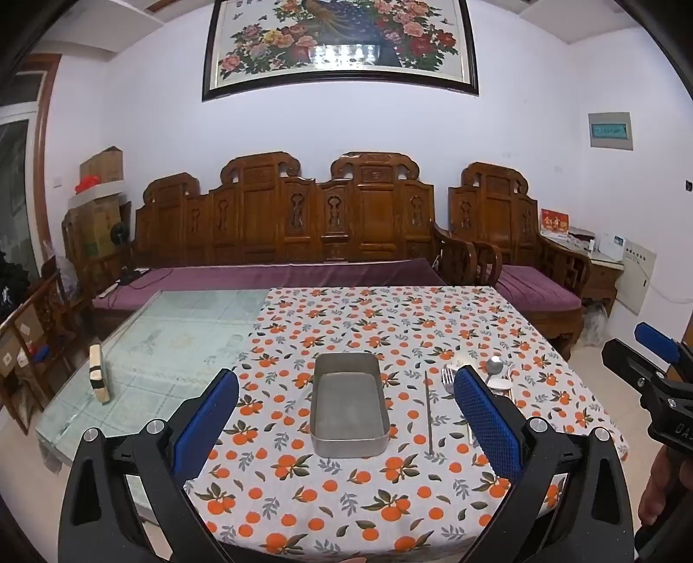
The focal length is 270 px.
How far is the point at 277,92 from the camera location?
126.0 cm

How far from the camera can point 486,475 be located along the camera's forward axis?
0.303 m

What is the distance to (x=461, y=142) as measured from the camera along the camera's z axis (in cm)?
136.4

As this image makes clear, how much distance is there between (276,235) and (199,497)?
1436mm

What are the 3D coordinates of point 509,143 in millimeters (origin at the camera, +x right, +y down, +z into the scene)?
(1100, -1020, 1327)

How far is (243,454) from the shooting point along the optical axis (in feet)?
1.170

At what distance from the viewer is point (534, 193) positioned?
1.421 metres

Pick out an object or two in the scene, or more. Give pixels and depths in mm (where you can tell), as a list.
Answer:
- carved wooden sofa (280, 226): 1519 mm
- single metal chopstick (429, 415): 434 mm
- glass table (172, 345)
- orange-print tablecloth (347, 497): 298 mm
- small white block (98, 374)
- empty metal tray (349, 444): 344 mm

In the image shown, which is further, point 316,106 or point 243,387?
point 316,106

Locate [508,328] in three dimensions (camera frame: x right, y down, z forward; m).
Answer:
(0.478, 0.099, 0.677)

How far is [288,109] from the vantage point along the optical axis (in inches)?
51.78

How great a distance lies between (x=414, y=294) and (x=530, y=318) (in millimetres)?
658

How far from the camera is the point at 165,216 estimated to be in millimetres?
1499

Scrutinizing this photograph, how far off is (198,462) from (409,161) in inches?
64.83

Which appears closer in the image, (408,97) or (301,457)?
(301,457)

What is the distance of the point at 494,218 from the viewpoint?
147.9 cm

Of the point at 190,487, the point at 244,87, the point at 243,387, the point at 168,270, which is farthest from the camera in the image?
the point at 168,270

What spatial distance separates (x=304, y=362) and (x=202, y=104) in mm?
1809
